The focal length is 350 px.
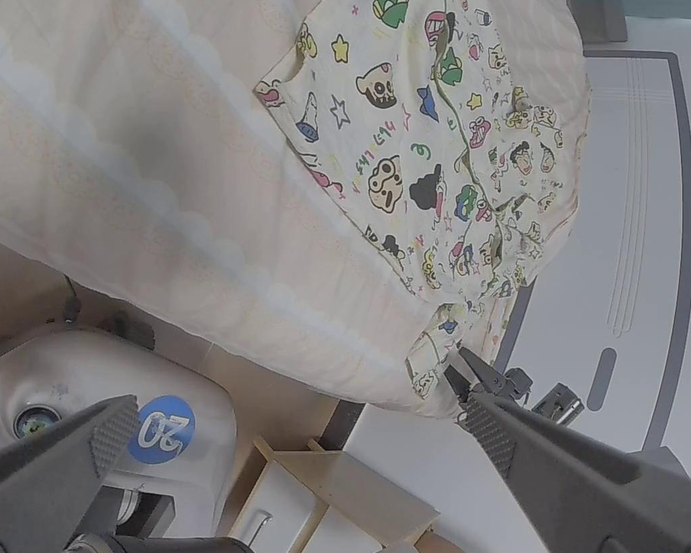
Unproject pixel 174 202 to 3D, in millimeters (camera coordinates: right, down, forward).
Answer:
(-92, -39, 171)

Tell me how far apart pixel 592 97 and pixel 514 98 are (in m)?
0.824

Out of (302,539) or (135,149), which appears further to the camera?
(302,539)

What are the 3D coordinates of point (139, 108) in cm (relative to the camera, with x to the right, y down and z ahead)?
(-10.1, -8.2, 14.0)

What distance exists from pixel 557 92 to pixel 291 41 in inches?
28.78

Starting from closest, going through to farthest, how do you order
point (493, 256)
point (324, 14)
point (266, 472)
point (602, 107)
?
point (324, 14), point (493, 256), point (266, 472), point (602, 107)

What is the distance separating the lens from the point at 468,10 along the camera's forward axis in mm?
379

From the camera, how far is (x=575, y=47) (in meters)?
0.688

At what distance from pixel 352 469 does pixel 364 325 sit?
79.4 cm

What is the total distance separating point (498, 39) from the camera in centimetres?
43.7

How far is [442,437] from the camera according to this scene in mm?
939

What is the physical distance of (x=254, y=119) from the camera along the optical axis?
0.192 metres

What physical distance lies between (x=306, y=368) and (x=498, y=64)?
1.682 feet

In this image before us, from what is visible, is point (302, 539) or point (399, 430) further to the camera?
point (399, 430)

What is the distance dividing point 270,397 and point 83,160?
0.884 metres

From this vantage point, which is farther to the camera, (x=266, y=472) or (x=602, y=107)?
(x=602, y=107)

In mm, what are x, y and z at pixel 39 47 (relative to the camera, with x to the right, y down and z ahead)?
(-131, -97, 94)

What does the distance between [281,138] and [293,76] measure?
4.3cm

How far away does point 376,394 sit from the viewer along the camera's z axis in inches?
17.67

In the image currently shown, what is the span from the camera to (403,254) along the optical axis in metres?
0.355

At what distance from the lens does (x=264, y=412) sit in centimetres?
91.8

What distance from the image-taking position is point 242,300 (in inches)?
9.12

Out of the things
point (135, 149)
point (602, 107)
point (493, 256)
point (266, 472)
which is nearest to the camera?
point (135, 149)
